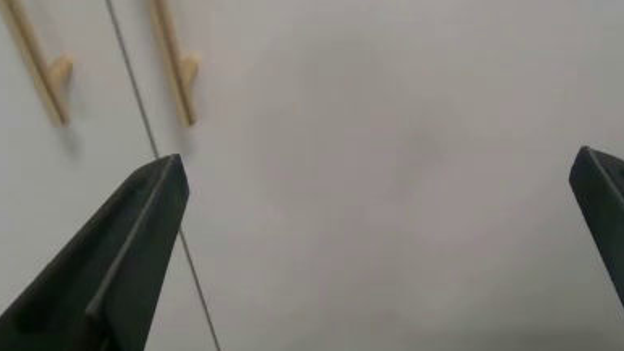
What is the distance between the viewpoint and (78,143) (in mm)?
355

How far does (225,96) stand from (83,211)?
0.527 ft

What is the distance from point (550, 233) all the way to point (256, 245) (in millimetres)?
225

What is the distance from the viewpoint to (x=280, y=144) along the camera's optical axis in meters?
0.344

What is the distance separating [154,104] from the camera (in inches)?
13.00

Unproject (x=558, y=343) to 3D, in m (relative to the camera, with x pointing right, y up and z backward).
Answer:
(0.233, -0.160, -0.479)

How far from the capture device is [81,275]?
9.0cm

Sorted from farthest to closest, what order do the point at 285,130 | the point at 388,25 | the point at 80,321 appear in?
the point at 285,130
the point at 388,25
the point at 80,321

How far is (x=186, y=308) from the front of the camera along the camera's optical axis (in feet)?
1.565

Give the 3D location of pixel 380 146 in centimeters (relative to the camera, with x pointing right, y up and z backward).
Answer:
(4.4, 1.9, -34.0)

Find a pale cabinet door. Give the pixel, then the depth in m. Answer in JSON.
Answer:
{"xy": [442, 139], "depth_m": 0.332}

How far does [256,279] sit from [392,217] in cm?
13.3

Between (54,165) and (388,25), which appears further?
(54,165)

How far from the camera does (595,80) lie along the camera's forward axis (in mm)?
296

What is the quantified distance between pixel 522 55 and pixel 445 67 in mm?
43

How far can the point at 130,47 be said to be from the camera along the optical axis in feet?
1.000

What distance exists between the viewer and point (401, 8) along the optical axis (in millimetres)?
277

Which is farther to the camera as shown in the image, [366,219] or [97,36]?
[366,219]
